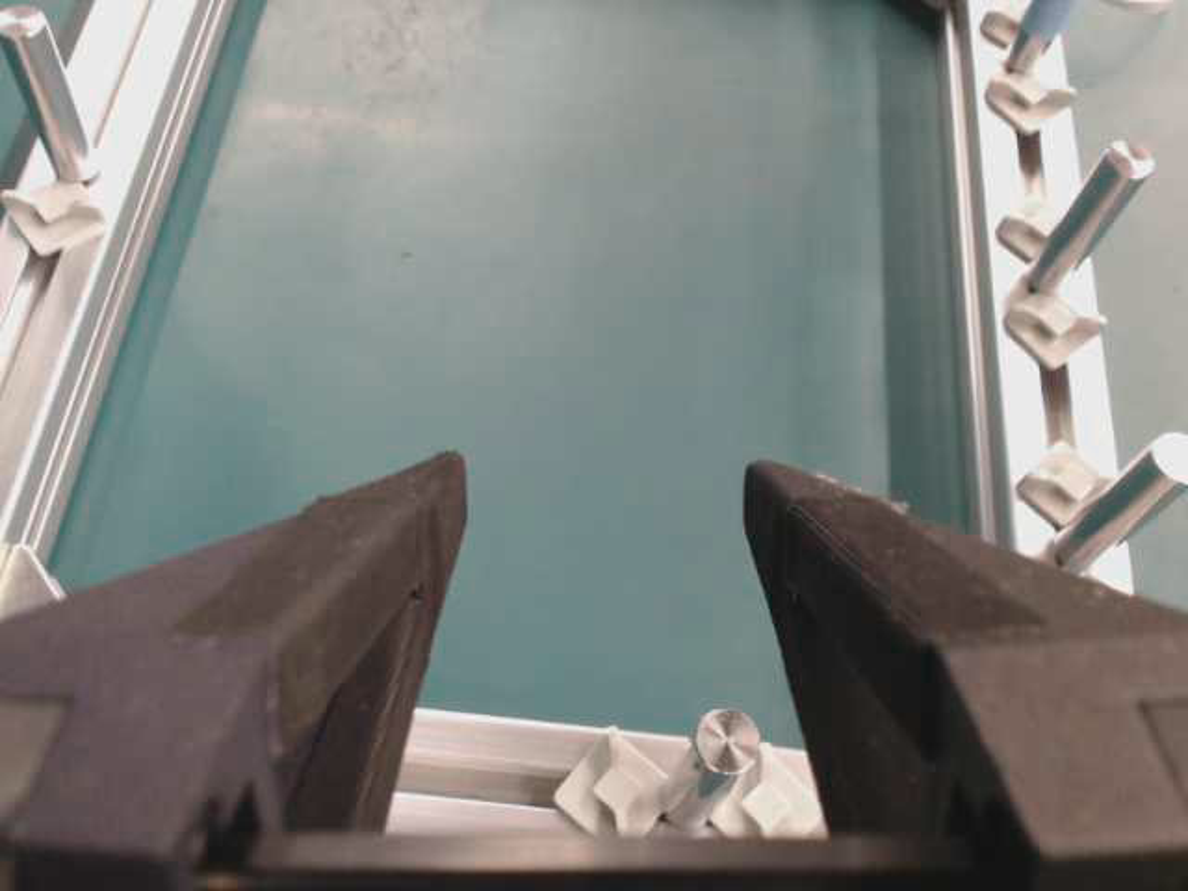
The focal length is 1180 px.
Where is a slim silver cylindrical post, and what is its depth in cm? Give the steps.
Position in the image: (1153, 477)
Edge pixels: (1110, 486), (1142, 522)
Apparent size = √((1142 - 1110)² + (522 - 486)²) = 48 px
Physical size ≈ 1.0 cm
Distance from the camera = focal length · physical size / apparent size = 1180 · 1.0 / 48 = 24.6 cm
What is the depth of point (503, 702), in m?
0.29
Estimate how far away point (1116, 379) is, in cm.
35.6
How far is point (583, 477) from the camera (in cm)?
32.6
